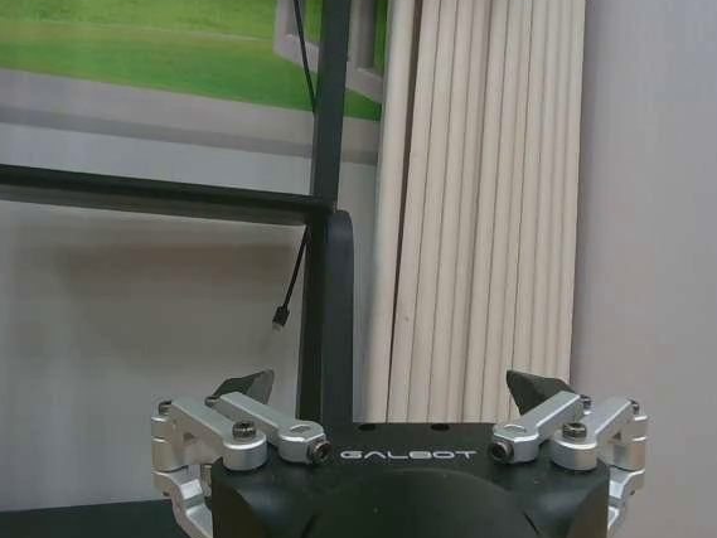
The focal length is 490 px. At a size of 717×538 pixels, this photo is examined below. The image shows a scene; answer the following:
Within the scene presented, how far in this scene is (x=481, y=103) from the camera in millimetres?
839

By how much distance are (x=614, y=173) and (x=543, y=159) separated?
120mm

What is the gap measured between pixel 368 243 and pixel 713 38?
611 mm

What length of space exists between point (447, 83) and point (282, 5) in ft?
1.099

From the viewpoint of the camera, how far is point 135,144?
32.73 inches

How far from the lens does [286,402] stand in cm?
91.5

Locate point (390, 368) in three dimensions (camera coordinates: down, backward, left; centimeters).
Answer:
(16.6, -81.8, -5.3)

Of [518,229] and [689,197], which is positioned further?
[518,229]

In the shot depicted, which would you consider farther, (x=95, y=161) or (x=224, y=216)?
(x=95, y=161)

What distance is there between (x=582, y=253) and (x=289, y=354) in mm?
572

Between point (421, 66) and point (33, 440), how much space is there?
88.5 centimetres

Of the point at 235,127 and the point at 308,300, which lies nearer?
the point at 308,300

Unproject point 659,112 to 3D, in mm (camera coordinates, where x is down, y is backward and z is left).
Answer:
(-245, -759, -472)

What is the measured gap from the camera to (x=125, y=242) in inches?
32.85

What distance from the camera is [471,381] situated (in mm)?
845

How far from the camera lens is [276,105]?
0.885 metres

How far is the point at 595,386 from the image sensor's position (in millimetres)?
857

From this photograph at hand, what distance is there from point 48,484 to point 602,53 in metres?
1.210

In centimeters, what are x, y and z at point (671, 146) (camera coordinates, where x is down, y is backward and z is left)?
(-18.6, -73.6, -47.5)

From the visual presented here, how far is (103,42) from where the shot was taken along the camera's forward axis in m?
0.813

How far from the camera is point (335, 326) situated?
2.168ft
